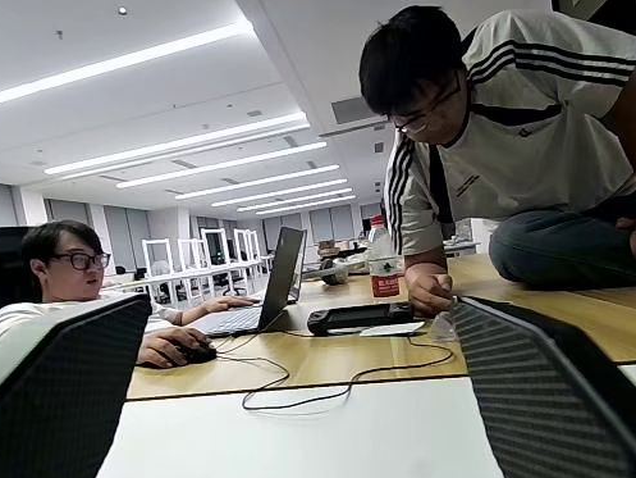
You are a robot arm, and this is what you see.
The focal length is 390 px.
1. How far off is the wooden table at <405, 345> from whoever took this picture in centimetres? No need to be exact. Tell me briefly.
I'd estimate 57 centimetres.
2. Is it the spot at pixel <4, 256> or the spot at pixel <104, 403> that's closer to the camera? Tell me briefly.
The nearer one is the spot at pixel <104, 403>.
3. closer one? the spot at pixel <617, 227> / the spot at pixel <534, 194>
Tell me briefly.
Closer: the spot at pixel <617, 227>
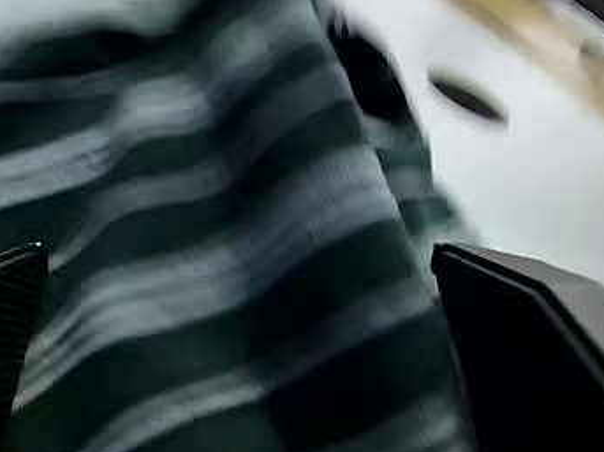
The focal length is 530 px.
4. How far off is the striped cloth at <196, 247> from whoever took this picture in centimetres? No need to be exact. Tell me briefly.
I'd estimate 12 centimetres.
5. Is it the spot at pixel <87, 150> or the spot at pixel <99, 361> that's closer to the camera? Tell me briefly.
The nearer one is the spot at pixel <99, 361>.
6. closer one? the spot at pixel <88, 145> / the spot at pixel <168, 375>
Tell me briefly.
Closer: the spot at pixel <168, 375>
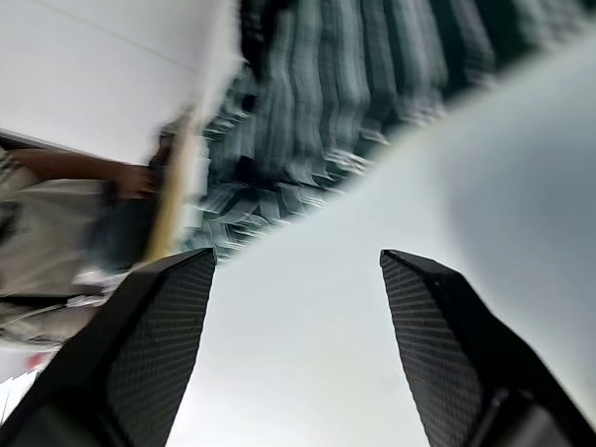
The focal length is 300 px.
7. How far off is the spot at pixel <51, 280> from whoever took this picture in centimetres? No need to be exact. Tell me briefly.
I'd estimate 91 centimetres.
8. Is it the spot at pixel <408, 365> or the spot at pixel <87, 307> that's closer to the camera? Tell me briefly.
The nearer one is the spot at pixel <408, 365>.
9. closer one? the spot at pixel <202, 303> / the spot at pixel <516, 100>
Tell me briefly.
Closer: the spot at pixel <202, 303>
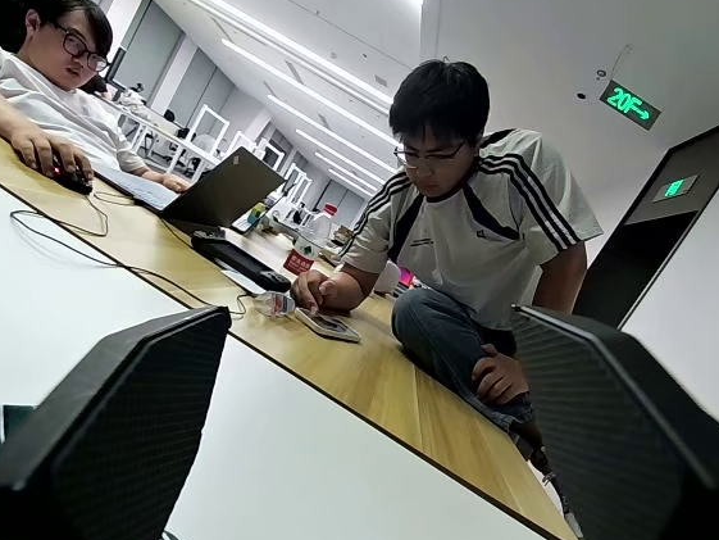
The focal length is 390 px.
10. How far off is the spot at pixel <32, 312> from whoever took this picture in centimetres? No need to be exact. Tell me briefly.
I'd estimate 33 centimetres.
11. Is it the spot at pixel <459, 532> or the spot at pixel <536, 248> that's closer to the camera? Tell me briefly.
The nearer one is the spot at pixel <459, 532>.
12. closer one? the spot at pixel <601, 513> / the spot at pixel <467, 321>
Tell me briefly.
Closer: the spot at pixel <601, 513>
